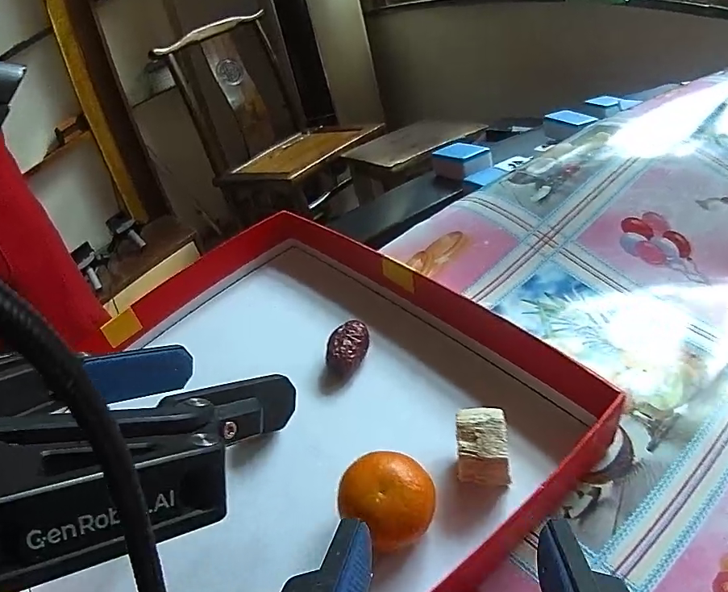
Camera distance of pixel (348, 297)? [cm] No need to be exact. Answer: It's roughly 29 cm from the lens.
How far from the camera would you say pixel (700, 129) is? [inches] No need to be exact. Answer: The camera is 12 in from pixel (700, 129).
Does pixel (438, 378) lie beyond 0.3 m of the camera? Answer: no
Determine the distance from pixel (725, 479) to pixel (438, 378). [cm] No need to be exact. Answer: My estimate is 13 cm.
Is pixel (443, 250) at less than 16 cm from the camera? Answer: no
